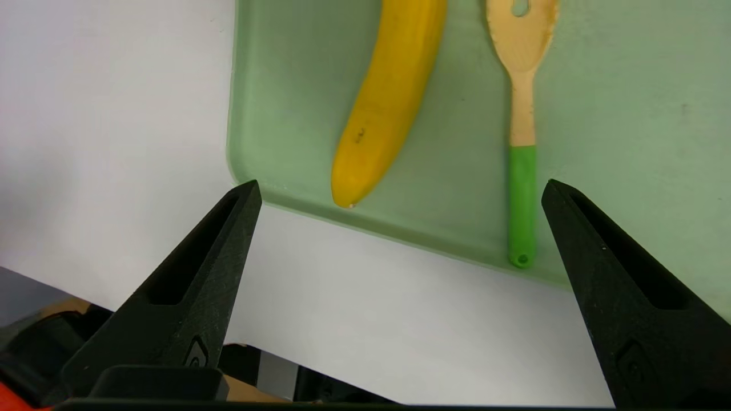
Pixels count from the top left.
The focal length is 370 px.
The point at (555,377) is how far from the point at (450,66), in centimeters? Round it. The actual distance between the point at (450,66) and the point at (555,377) is close to 22 cm.
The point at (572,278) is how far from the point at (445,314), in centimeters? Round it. The actual distance between the point at (445,314) and the point at (572,278) is close to 18 cm.
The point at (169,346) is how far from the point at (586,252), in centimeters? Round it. The actual distance between the point at (586,252) and the point at (169,346) is close to 9 cm.
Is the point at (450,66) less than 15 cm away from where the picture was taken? no
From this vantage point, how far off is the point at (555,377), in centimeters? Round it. Measured from the camera, the point at (555,377) is 26 cm away.
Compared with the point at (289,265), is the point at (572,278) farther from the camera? no
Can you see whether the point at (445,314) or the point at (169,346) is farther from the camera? Comparing the point at (445,314) with the point at (169,346), the object at greater depth is the point at (445,314).
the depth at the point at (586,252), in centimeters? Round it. The camera's distance to the point at (586,252) comes out to 9 cm.
